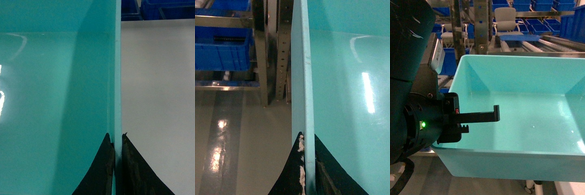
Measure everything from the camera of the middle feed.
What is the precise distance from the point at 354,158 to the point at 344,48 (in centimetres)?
13.3

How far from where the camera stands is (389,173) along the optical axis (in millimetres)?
172

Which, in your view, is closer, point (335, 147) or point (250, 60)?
point (335, 147)

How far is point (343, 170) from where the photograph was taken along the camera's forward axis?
67mm

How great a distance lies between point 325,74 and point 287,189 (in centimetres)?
15.7

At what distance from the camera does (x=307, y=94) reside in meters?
0.079

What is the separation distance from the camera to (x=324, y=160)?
0.071 m

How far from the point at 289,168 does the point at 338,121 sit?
126 millimetres

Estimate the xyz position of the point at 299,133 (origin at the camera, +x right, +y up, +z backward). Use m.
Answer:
(0.004, -0.019, -0.086)

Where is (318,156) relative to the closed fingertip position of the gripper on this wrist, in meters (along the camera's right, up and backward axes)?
(0.004, -0.002, 0.026)

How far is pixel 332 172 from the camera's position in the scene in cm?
6.6

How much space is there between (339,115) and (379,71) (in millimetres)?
85

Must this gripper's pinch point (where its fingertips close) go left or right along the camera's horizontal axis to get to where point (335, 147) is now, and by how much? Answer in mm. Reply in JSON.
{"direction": "right", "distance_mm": 37}

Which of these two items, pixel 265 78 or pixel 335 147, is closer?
pixel 335 147

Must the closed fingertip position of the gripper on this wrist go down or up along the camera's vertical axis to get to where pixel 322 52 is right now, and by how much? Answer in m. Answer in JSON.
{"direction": "up", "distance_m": 0.081}

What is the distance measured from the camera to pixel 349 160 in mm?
170

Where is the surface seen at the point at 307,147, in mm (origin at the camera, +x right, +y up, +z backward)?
(7, -23, -75)

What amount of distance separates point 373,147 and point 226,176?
33.41 inches

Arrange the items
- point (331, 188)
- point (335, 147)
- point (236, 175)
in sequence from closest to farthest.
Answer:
point (331, 188) → point (335, 147) → point (236, 175)

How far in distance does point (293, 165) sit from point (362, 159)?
13.2cm

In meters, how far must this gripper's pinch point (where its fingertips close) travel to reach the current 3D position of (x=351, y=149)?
0.097

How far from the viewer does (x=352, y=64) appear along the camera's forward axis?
8.18 inches

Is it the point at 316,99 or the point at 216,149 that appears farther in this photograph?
the point at 216,149

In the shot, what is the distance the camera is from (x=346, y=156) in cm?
17.1

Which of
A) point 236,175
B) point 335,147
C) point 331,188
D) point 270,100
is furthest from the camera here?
point 270,100

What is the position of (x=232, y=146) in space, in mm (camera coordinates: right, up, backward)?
(-333, -270, -896)

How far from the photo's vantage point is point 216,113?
1.080m
